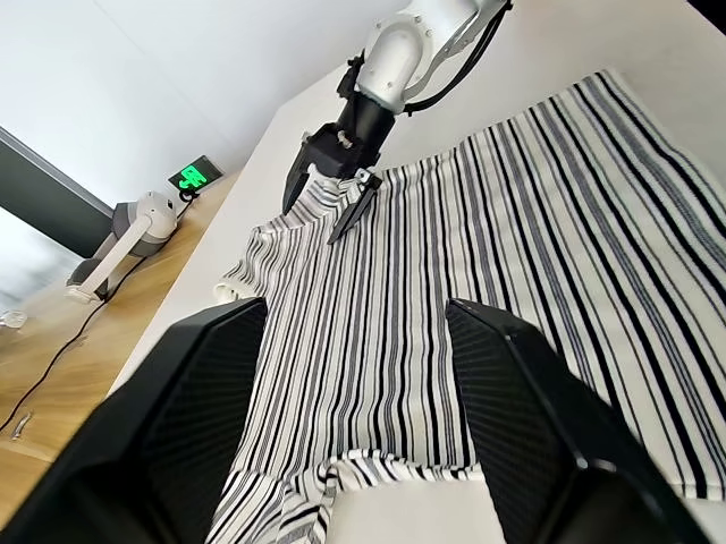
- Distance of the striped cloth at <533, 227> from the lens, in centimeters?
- Around 24.7cm.
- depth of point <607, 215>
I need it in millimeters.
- Roughly 221mm from the viewpoint.
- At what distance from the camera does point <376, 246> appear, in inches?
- That's 13.1in.
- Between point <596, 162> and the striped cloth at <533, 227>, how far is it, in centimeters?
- It's about 6.7cm.
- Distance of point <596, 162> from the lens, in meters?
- Approximately 0.251m.
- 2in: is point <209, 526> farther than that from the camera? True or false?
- True
